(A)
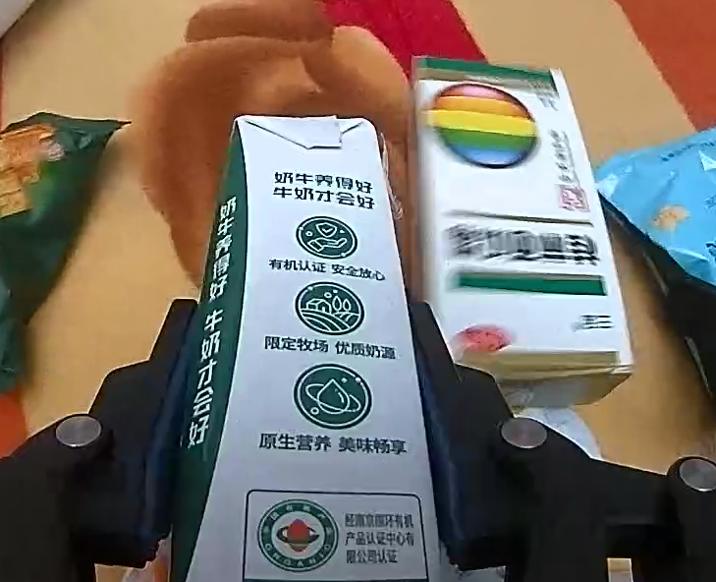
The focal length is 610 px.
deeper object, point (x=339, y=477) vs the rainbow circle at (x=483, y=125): rainbow circle at (x=483, y=125)
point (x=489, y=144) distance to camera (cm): 16
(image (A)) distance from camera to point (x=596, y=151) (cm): 21
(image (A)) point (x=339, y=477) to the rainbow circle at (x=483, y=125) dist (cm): 12
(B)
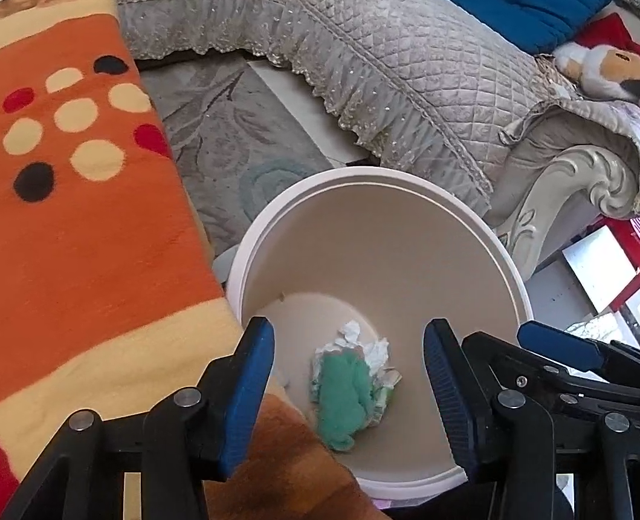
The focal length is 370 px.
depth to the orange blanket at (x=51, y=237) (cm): 15
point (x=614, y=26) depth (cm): 62
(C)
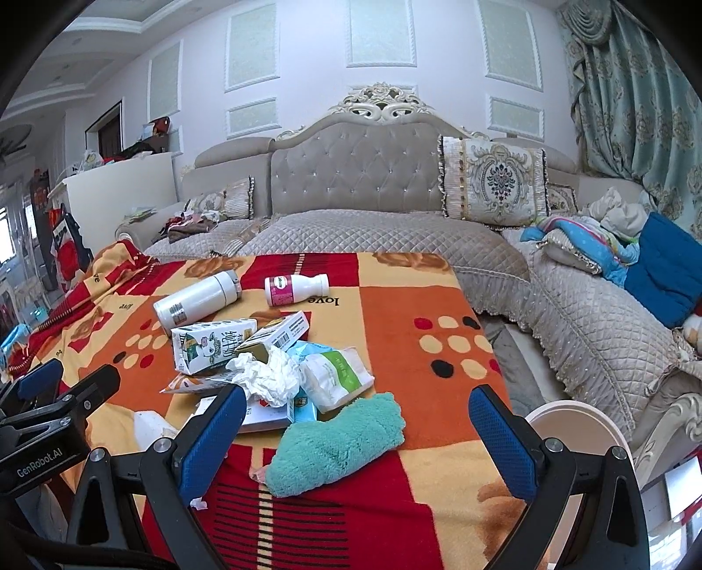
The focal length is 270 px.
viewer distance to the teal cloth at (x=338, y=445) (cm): 19
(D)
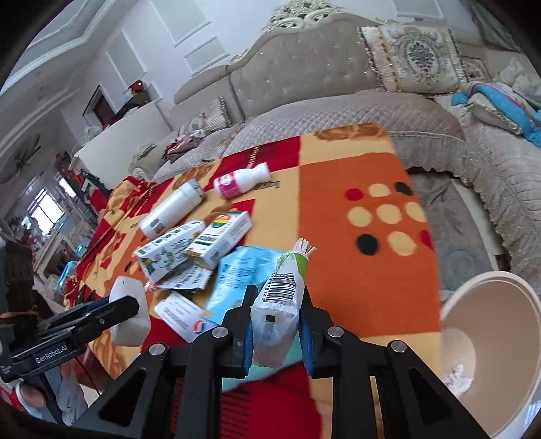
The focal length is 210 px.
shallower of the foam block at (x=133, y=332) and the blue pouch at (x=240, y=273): foam block
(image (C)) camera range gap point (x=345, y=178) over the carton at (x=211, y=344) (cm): 124
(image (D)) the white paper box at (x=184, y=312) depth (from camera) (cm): 24
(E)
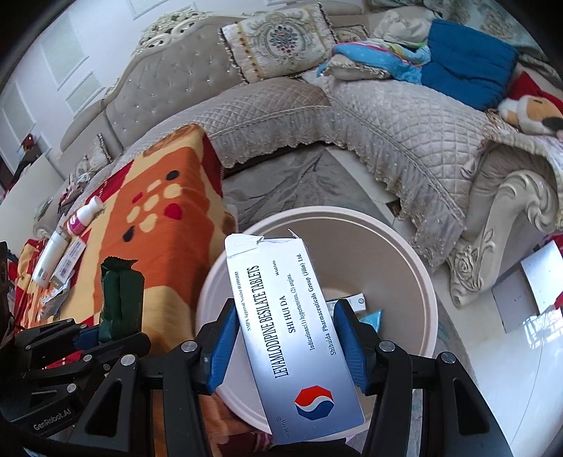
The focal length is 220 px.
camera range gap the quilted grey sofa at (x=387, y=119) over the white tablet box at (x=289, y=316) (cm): 43
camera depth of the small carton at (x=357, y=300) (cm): 39
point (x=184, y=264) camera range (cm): 23
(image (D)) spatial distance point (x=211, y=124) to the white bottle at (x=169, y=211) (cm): 148
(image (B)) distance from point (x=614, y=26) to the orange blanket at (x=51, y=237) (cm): 120
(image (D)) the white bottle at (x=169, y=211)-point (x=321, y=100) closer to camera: white bottle at (x=169, y=211)
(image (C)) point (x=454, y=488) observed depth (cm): 19
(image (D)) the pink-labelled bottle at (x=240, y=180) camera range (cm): 39
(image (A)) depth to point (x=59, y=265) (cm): 17
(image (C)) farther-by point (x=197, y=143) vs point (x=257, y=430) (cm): 145
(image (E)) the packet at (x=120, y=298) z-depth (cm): 10
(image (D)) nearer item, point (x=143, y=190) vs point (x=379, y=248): point (x=379, y=248)
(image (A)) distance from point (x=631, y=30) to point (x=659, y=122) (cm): 5
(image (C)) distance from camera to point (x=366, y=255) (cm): 64
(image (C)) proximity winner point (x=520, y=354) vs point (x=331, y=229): point (x=520, y=354)
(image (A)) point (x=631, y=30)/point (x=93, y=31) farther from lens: point (x=631, y=30)
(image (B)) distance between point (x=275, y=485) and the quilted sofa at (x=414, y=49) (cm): 74
